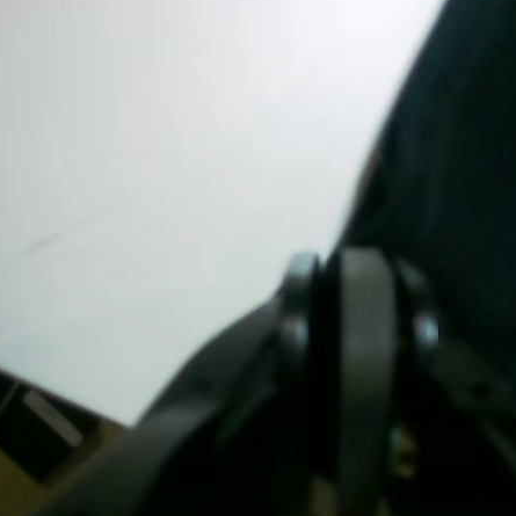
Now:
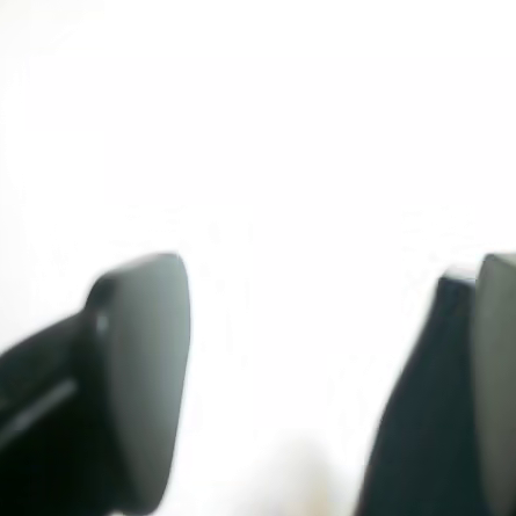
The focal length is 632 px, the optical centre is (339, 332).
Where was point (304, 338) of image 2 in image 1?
out of view
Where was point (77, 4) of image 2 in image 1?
out of view
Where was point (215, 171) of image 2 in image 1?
out of view
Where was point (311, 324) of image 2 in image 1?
out of view
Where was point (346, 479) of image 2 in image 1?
out of view
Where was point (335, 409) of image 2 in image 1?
out of view
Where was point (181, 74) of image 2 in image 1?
out of view
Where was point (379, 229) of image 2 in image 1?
out of view
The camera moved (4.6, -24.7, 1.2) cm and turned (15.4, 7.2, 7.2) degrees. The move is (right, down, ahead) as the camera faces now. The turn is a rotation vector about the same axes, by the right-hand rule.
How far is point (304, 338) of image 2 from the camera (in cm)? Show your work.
Same point in image 1: out of view, so can't triangulate
Depth by eye ≈ 20.2 cm
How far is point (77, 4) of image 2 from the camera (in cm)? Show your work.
Same point in image 1: out of view, so can't triangulate
Depth by eye ≈ 21.5 cm
